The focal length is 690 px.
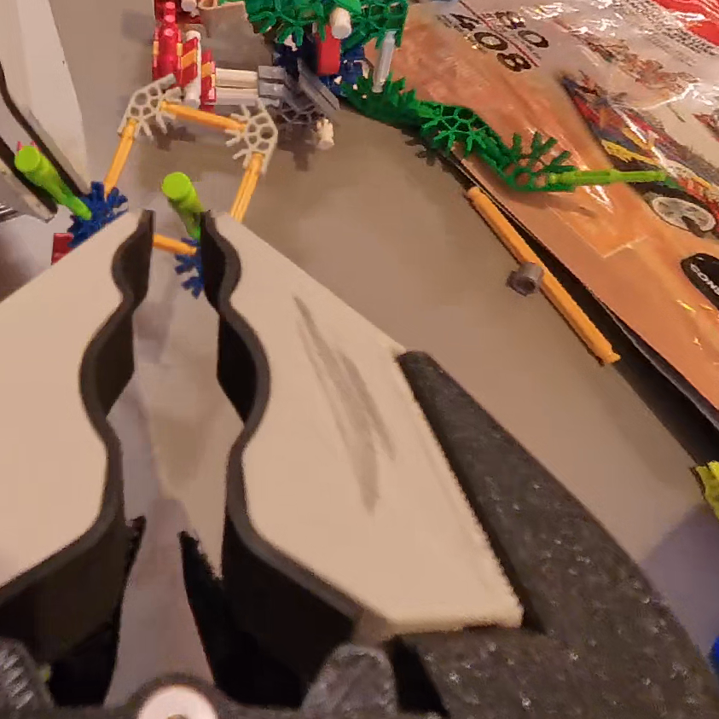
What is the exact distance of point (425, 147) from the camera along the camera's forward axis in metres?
0.31

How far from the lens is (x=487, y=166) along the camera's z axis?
0.31 m

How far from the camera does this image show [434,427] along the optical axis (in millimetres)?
90

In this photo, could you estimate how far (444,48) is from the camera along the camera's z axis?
0.33m

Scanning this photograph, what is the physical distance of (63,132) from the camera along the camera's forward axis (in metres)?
0.14

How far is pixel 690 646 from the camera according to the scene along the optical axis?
7.4 cm

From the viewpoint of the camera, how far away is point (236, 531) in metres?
0.07

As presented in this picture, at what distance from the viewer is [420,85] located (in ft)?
1.04

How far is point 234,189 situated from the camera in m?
0.26
